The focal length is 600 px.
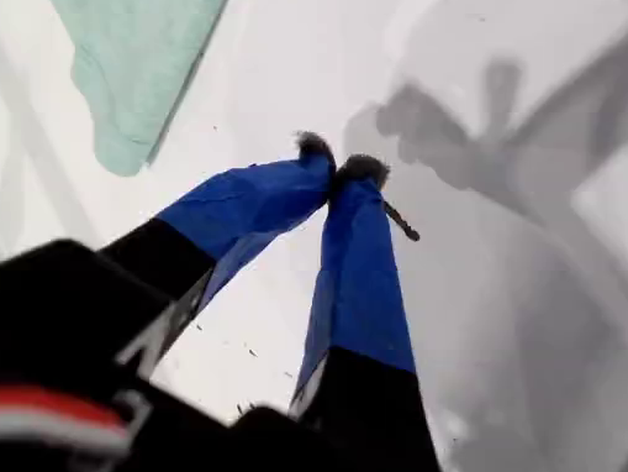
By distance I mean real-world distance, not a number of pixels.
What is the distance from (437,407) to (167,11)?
178 mm

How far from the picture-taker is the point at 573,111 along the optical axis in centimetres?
14.3

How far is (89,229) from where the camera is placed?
353 mm

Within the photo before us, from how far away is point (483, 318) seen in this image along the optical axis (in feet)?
0.565

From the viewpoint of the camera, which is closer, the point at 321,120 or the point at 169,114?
the point at 321,120

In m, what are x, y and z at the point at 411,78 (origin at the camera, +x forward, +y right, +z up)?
(0.174, 0.028, 0.045)

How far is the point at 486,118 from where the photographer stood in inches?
6.25

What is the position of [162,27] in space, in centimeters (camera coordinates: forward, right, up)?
(24.3, -6.0, 8.3)

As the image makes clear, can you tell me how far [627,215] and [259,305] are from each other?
0.148 metres

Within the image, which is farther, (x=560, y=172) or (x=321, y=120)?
(x=321, y=120)

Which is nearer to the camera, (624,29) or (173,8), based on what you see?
(624,29)

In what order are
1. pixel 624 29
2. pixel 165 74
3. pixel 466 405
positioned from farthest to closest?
pixel 165 74, pixel 466 405, pixel 624 29

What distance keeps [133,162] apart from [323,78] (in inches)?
5.01

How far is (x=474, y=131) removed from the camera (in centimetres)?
16.2

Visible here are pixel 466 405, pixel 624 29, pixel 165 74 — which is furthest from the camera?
pixel 165 74

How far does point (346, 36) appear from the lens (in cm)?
18.8

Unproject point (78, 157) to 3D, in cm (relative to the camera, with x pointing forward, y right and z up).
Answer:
(34.8, -13.3, 4.4)

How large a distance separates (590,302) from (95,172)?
269 millimetres

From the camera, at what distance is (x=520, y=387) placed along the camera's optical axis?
16.8 centimetres

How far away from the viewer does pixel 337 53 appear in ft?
0.630

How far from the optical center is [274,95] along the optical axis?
21.7 cm

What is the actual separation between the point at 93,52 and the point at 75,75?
2.9 centimetres

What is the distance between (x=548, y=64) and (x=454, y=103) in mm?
27
